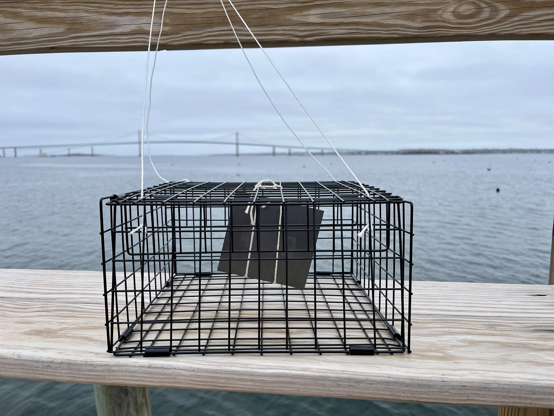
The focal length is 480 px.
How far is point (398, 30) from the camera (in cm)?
54.5
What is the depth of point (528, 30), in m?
0.533
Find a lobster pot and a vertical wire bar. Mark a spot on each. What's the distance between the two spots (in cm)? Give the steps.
Lobster pot: pixel (257, 270), depth: about 53.0 cm
Vertical wire bar: pixel (104, 274), depth: about 43.0 cm
Offset in the image plane: about 13.3 cm
Depth offset = 53.0 - 43.0 = 10.0 cm
Distance = sqrt(offset in the image plane^2 + depth offset^2) = sqrt(13.3^2 + 10.0^2) = 16.6 cm
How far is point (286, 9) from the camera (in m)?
0.549
